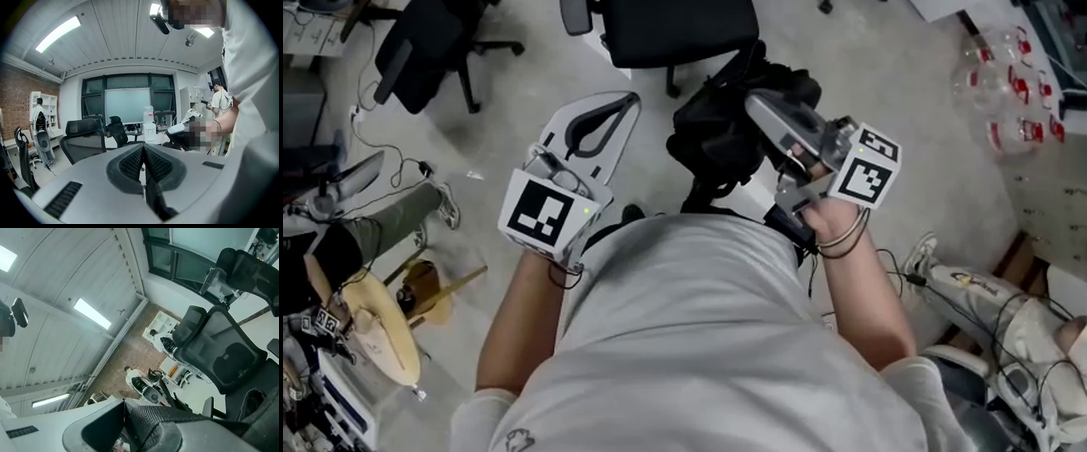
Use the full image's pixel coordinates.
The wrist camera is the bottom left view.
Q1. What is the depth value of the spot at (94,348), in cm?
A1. Its depth is about 294.0 cm.

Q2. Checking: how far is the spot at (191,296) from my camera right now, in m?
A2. About 2.313 m.

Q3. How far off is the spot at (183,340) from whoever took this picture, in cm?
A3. Estimated at 79.2 cm.

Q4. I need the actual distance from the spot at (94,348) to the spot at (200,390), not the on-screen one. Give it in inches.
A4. About 127.7 in.

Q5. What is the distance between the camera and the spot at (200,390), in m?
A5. Roughly 2.007 m.

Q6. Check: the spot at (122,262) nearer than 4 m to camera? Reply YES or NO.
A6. YES

